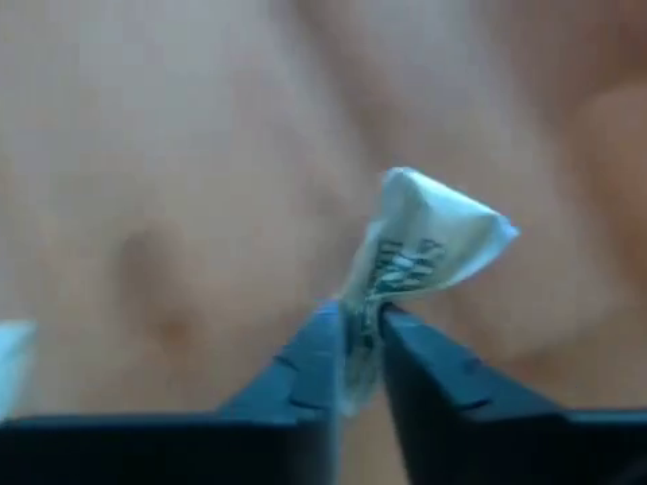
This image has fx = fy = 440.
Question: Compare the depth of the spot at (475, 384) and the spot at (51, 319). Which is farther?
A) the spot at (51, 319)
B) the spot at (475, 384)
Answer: A)

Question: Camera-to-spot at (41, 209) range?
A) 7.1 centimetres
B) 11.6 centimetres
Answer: B)

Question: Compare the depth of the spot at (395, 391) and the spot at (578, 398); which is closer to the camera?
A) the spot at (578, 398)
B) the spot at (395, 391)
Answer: B)

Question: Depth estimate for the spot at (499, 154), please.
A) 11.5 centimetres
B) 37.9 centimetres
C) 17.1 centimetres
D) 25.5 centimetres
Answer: A)

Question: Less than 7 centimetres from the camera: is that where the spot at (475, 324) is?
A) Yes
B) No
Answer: B)

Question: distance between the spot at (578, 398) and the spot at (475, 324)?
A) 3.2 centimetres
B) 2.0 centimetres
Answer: A)

